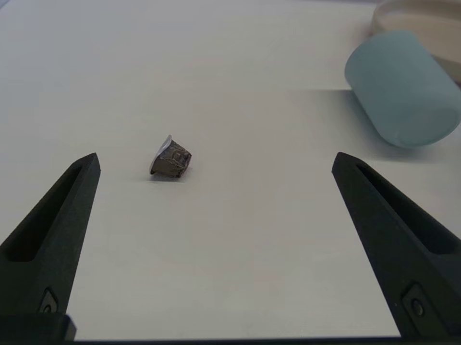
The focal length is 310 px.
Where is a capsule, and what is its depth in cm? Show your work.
Position in the image: (170, 158)
Endpoints: (161, 175), (181, 146)
Span in pixels = √((181 − 161)² + (175 − 146)²) = 35 px
Actual span ≈ 3.0 cm
Distance = focal length × actual span / span in pixels = 310 × 3.0 / 35 = 26.6 cm
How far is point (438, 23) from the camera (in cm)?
47.3
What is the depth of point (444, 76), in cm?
26.4
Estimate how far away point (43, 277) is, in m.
0.071
